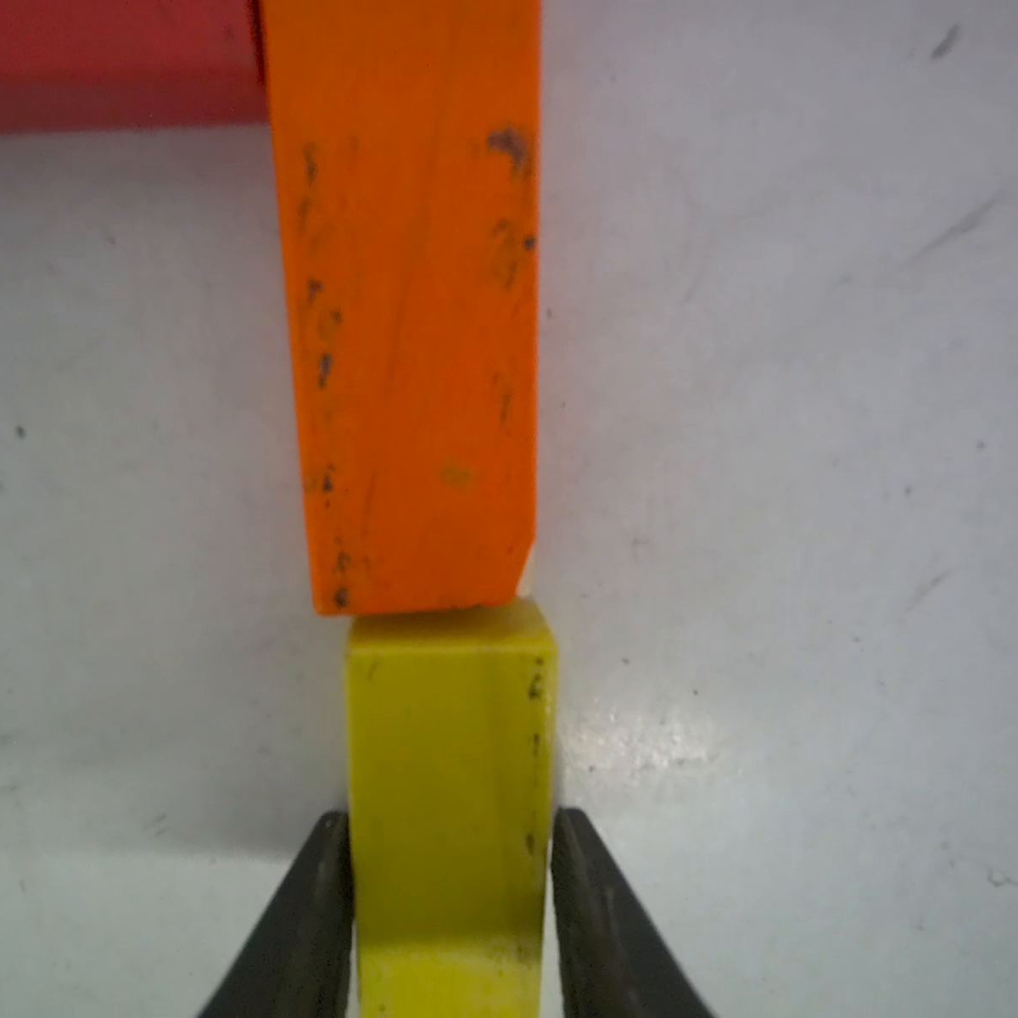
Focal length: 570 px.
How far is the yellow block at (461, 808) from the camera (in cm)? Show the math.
Physical size ≈ 2.7 cm
Endpoints: (349, 808), (552, 808)
Size in pixels = 552 - 349 = 203 px
Distance = focal length × physical size / size in pixels = 570 × 2.7 / 203 = 7.6 cm
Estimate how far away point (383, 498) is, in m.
0.065
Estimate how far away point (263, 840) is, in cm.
9.3
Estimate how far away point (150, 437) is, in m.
0.075
